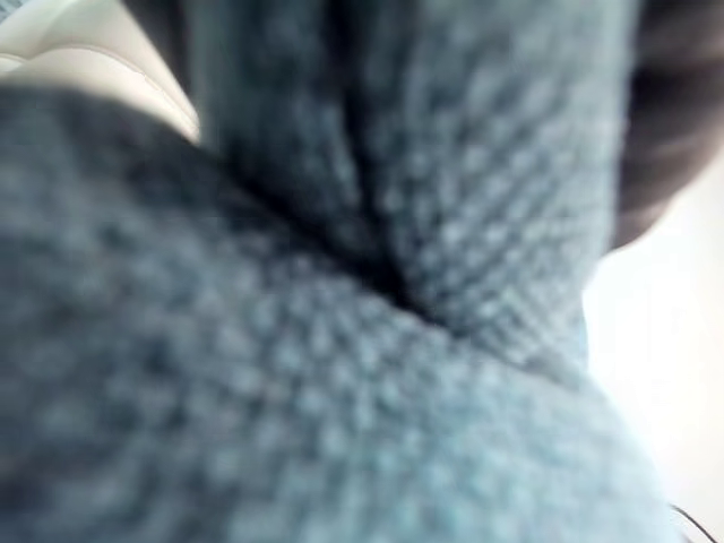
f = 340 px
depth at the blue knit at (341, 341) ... 5.2 centimetres
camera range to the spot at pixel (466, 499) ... 4.9 centimetres
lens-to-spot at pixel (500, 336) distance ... 6.0 centimetres
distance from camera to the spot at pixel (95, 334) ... 4.5 centimetres
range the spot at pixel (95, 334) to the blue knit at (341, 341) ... 3.2 centimetres
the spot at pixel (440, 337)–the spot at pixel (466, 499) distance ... 2.4 centimetres
